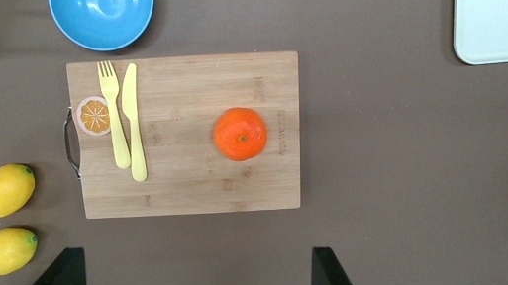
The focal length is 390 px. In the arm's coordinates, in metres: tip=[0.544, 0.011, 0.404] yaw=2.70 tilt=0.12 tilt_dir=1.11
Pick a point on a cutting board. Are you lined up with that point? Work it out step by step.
Cutting board: at (184, 92)
Where the gripper would land: (217, 96)
Gap right in the image ≈ -0.046 m
Gap up in the image ≈ 0.006 m
Image right, in the arm's axes = (cos(yaw), sin(yaw)) = (cos(2.70), sin(2.70)) = (-0.904, 0.427)
Image up, in the arm's axes = (-sin(yaw), cos(yaw)) = (-0.427, -0.904)
Move = gap right × image right + gap up × image up = -0.046 × (-0.904, 0.427) + 0.006 × (-0.427, -0.904) = (0.039, -0.025) m
Goal = tip + move = (0.544, 0.011) + (0.039, -0.025) = (0.583, -0.014) m
Length of the move = √(0.039² + (-0.025)²) = 0.046 m
Lined up (within 0.02 m)? 0.046 ≥ 0.02, so no
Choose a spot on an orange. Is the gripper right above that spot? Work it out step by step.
Orange: at (239, 129)
Where the gripper would land: (217, 96)
Gap right in the image ≈ 0.030 m
Gap up in the image ≈ -0.035 m
Image right, in the arm's axes = (cos(yaw), sin(yaw)) = (cos(2.70), sin(2.70)) = (-0.904, 0.427)
Image up, in the arm's axes = (-sin(yaw), cos(yaw)) = (-0.427, -0.904)
Move = gap right × image right + gap up × image up = 0.030 × (-0.904, 0.427) + (-0.035) × (-0.427, -0.904) = (-0.012, 0.044) m
Goal = tip + move = (0.544, 0.011) + (-0.012, 0.044) = (0.532, 0.055) m
Length of the move = √((-0.012)² + 0.044²) = 0.046 m
Lined up (within 0.02 m)? 0.046 ≥ 0.02, so no
